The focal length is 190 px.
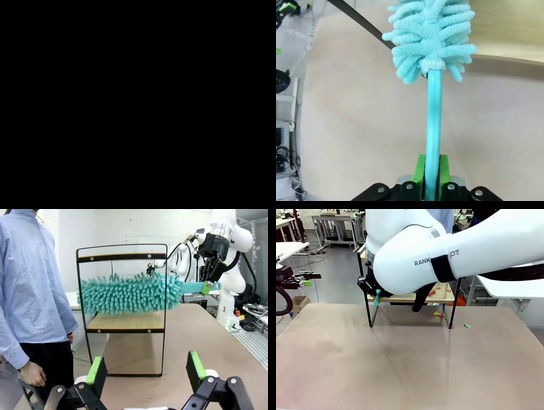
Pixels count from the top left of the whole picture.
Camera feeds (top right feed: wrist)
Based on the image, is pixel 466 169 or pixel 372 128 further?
pixel 372 128

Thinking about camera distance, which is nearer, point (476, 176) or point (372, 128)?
point (476, 176)

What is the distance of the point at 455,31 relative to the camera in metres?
0.112

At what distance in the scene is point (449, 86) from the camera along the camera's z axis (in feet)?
1.292

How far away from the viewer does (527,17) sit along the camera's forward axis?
204 mm

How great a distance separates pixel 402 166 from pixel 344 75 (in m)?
0.290

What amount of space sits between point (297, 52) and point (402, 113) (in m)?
2.026

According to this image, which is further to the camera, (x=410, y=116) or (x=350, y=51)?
(x=350, y=51)

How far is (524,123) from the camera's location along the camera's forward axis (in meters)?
0.335

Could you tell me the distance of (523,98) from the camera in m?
0.340

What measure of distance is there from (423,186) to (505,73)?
0.332 meters

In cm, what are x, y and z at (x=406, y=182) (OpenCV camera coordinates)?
(-0.3, 5.0, 10.4)

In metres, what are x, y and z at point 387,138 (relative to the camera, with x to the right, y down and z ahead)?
(-0.054, 0.090, 0.433)

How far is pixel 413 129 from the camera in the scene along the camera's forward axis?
41.3 cm

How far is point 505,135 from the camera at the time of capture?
347 mm

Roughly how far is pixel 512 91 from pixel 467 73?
107 mm

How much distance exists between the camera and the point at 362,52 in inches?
18.67

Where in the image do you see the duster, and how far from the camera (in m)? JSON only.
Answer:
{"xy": [430, 30], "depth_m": 0.114}
